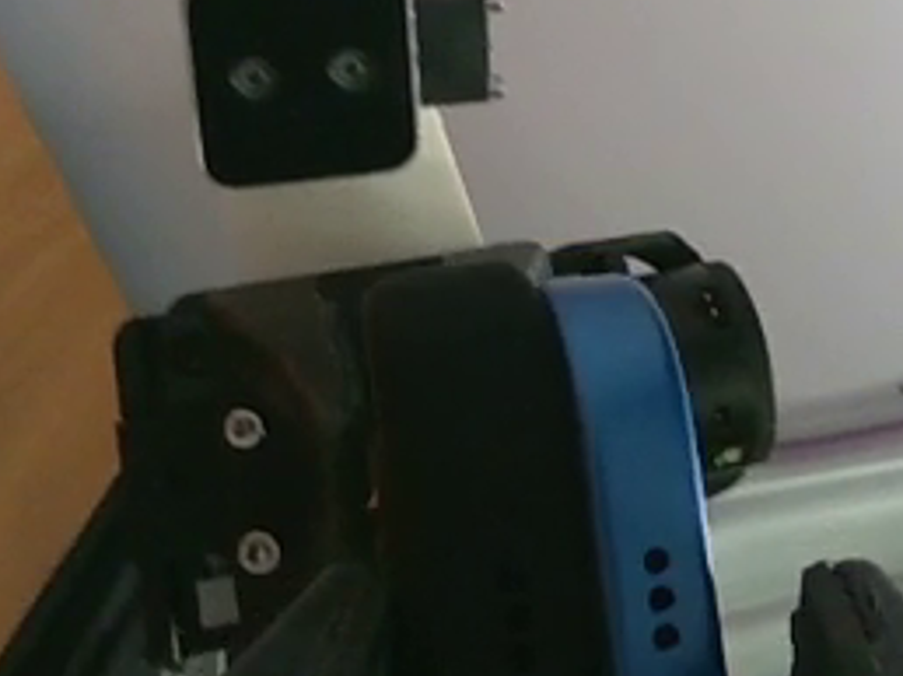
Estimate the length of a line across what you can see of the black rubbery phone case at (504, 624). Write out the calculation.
Actual size ≈ 1.3 cm
Endpoints: (396, 636), (602, 615)
Size in the image = √((602 − 396)² + (636 − 615)²) = 207 px
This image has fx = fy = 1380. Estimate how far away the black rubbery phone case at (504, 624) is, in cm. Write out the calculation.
Distance from the camera = focal length × actual size / size in the image = 1380 × 1.3 / 207 = 8.7 cm
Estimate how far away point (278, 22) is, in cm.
25.2
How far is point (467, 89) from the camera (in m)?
0.272
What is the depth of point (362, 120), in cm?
26.1
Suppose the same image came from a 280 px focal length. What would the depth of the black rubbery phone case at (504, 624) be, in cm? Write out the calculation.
Distance from the camera = focal length × actual size / size in the image = 280 × 1.3 / 207 = 1.8 cm
